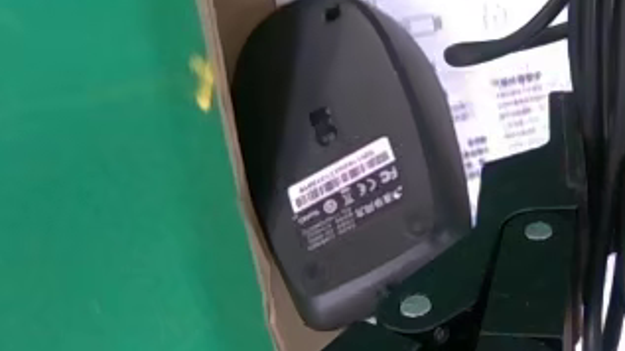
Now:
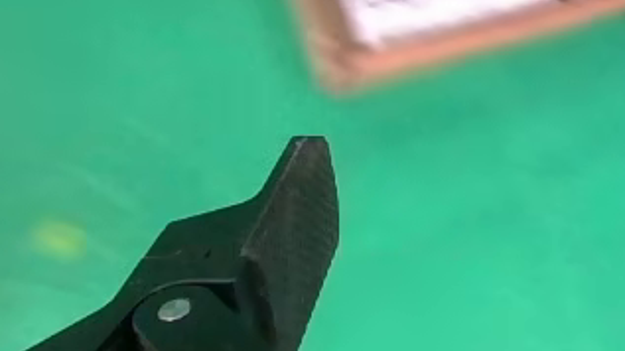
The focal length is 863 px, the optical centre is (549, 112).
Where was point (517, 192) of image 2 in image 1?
out of view
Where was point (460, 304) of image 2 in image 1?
out of view
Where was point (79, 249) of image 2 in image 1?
out of view
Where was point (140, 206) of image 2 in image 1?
out of view
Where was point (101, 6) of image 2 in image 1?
out of view
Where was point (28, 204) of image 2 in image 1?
out of view
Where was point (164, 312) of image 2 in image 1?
on the gripper
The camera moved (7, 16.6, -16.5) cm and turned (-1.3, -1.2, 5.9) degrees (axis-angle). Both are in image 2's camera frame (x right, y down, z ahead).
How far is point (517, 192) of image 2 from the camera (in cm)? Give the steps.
In image 1: out of view, so can't triangulate
Estimated depth ≈ 47.1 cm
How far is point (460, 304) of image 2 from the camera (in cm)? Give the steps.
In image 1: out of view, so can't triangulate
Estimated depth ≈ 44.6 cm
